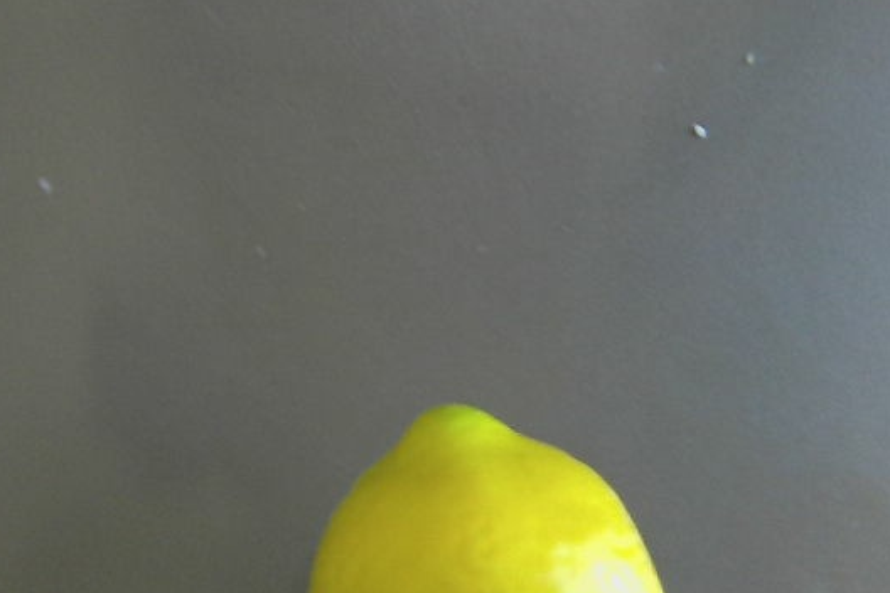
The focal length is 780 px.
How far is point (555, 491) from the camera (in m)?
0.118
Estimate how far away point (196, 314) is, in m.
0.197
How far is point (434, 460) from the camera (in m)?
0.125
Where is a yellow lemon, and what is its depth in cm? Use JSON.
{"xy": [477, 541], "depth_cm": 11.0}
